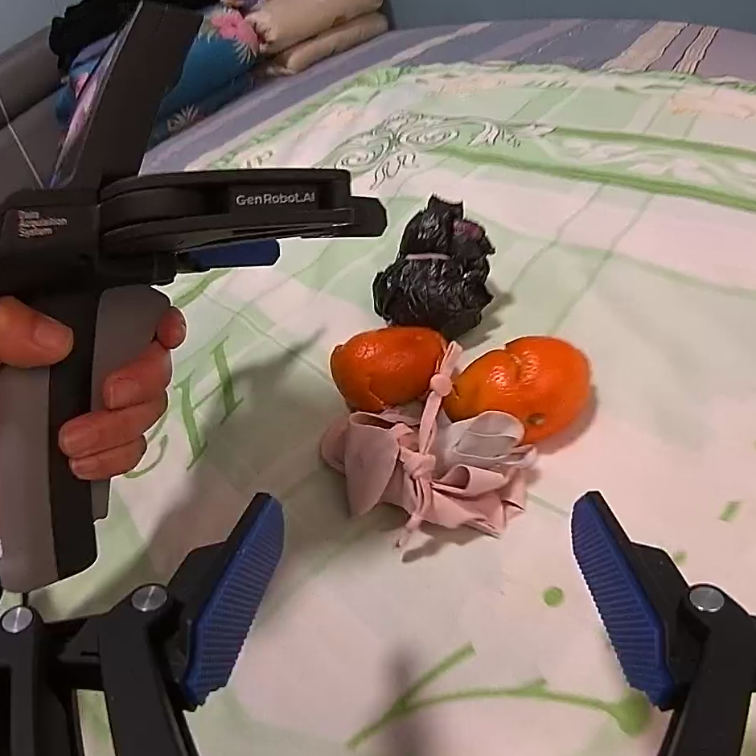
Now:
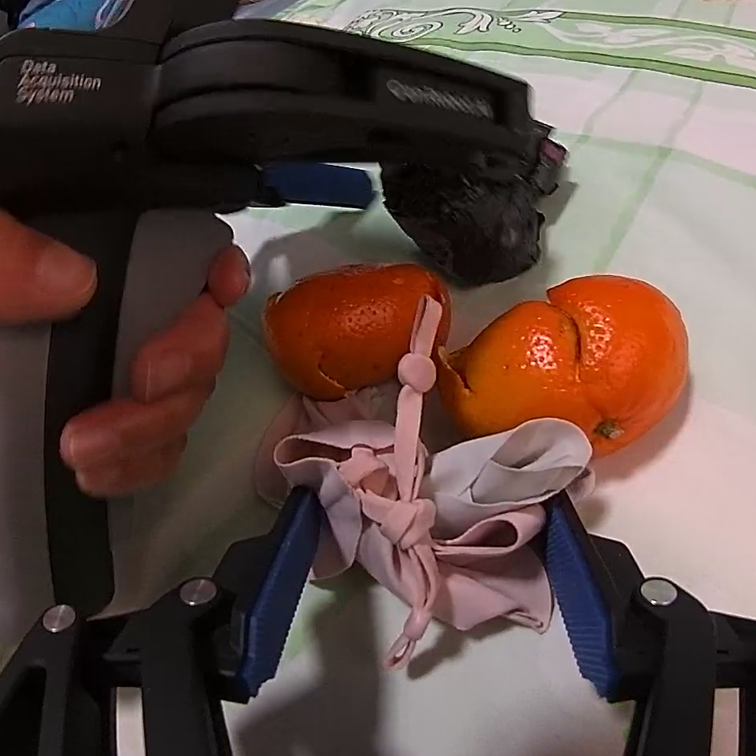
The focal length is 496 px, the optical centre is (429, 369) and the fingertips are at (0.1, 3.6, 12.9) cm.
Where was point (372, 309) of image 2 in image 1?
[402, 354]
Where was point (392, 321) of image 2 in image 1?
[415, 361]
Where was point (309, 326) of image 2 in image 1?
[361, 364]
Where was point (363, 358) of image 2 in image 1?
[396, 384]
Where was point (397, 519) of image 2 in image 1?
[412, 463]
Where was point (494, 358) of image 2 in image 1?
[473, 379]
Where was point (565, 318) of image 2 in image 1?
[512, 358]
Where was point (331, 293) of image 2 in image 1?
[375, 344]
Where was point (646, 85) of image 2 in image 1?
[607, 198]
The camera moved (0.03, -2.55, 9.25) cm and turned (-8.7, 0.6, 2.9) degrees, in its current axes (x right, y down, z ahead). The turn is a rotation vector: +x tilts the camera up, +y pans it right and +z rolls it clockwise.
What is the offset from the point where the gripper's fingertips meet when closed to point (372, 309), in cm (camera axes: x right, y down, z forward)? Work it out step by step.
In image 1: (402, 354)
Lens distortion: small
Without the rotation = (402, 354) rotated by (8.7, -0.6, -2.9) degrees = (394, 279)
Shift in y = 279 - 309 = -30 px
Pixels from centre = 279 - 369 = -90 px
Depth = (focal length * move down - pixels from centre * move ahead) / shift = (496 * (-2.55) - (-90) * 9.25) / (-30) = (-1264.8 - (-832.5)) / (-30) = -432.3 / (-30) = 14.4 cm
Right of the camera = (x - centre x) * depth / focal length = (372 - 429) * 14.4 / 496 = -1.7 cm
Down from the camera = (y - centre y) * depth / focal length = (309 - 369) * 14.4 / 496 = -1.7 cm
From the fingertips = (right, down, depth) - fingertips = (-1.7, -1.7, 14.4) - (0.1, 3.6, 12.9) = (-1.8, -5.3, 1.5) cm
Would the fingertips close on that exact spot? no
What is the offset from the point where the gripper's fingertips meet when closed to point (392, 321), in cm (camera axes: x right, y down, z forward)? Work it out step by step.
In image 1: (415, 361)
Lens distortion: small
Without the rotation = (415, 361) rotated by (8.7, -0.6, -2.9) degrees = (407, 286)
Shift in y = 286 - 321 = -35 px
Pixels from centre = 286 - 369 = -83 px
Depth = (focal length * move down - pixels from centre * move ahead) / shift = (496 * (-2.55) - (-83) * 9.25) / (-35) = (-1264.8 - (-767.75)) / (-35) = -497.05 / (-35) = 14.2 cm
Right of the camera = (x - centre x) * depth / focal length = (392 - 429) * 14.2 / 496 = -1.1 cm
Down from the camera = (y - centre y) * depth / focal length = (321 - 369) * 14.2 / 496 = -1.4 cm
From the fingertips = (right, down, depth) - fingertips = (-1.1, -1.4, 14.2) - (0.1, 3.6, 12.9) = (-1.2, -5.0, 1.3) cm
Would the fingertips close on that exact spot? no
